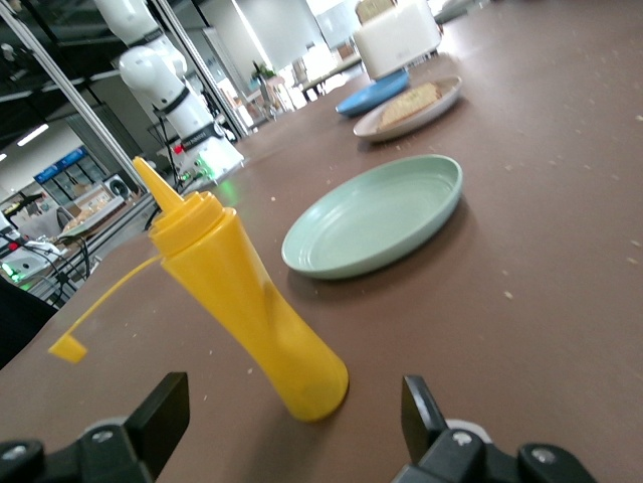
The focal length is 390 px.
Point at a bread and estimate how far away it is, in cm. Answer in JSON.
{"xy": [416, 100], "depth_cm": 66.9}
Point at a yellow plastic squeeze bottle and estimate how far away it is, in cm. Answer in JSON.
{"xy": [199, 236], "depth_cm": 18.3}
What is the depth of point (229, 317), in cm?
20.0
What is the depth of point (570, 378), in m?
0.182
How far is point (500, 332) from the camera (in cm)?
22.3
